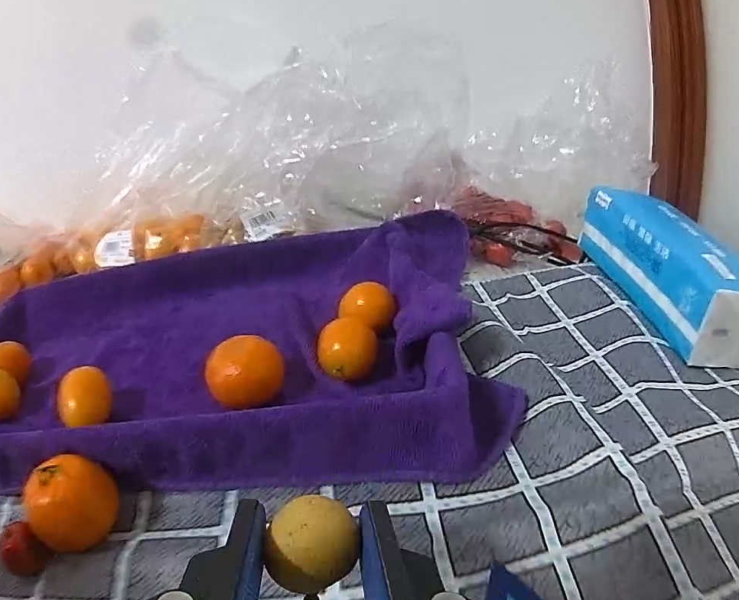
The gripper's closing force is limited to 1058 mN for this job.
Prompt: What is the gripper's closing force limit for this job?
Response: The closing force limit is 1058 mN.

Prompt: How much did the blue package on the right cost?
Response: I can't tell its price from the photo.

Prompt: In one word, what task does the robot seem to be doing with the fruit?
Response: Sorting

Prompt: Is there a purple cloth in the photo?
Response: Yes, there is.

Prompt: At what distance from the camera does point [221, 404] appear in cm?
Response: 22.5 centimetres.

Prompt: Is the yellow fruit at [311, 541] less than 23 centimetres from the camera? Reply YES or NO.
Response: YES.

